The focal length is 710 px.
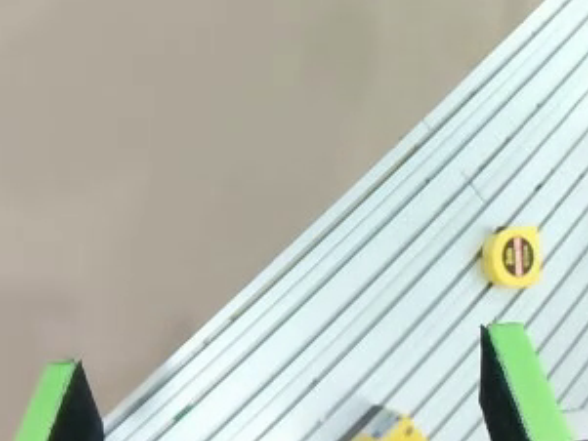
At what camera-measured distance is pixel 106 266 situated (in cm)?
42.1

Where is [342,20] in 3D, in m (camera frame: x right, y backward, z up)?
(0.035, -0.491, 0.142)

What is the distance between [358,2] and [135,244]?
23.4cm

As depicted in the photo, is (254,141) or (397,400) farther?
(397,400)

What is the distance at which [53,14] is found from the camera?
0.420m

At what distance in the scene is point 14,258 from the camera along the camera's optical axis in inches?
15.81

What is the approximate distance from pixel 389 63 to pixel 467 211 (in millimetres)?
227

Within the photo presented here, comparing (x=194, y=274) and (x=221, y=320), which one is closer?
(x=194, y=274)

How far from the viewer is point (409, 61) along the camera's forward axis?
50.7cm

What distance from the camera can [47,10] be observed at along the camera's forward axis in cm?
41.9

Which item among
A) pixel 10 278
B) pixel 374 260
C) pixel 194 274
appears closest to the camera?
pixel 10 278

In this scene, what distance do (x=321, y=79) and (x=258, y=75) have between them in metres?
0.045

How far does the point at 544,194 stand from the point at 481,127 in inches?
3.96

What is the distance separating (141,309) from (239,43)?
18.5 cm

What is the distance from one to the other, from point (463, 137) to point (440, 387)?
242mm

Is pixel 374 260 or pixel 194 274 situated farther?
pixel 374 260

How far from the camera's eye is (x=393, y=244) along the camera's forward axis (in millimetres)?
646

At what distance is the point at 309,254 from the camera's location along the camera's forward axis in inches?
24.31

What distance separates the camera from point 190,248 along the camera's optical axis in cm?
44.0

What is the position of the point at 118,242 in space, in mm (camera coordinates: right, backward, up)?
(-107, -425, -15)

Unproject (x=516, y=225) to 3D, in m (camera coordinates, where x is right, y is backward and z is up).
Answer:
(0.224, -0.695, -0.007)

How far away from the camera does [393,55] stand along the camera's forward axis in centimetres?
50.3

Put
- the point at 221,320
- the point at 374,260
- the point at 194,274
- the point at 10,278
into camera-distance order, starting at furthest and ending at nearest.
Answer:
the point at 374,260 > the point at 221,320 > the point at 194,274 > the point at 10,278
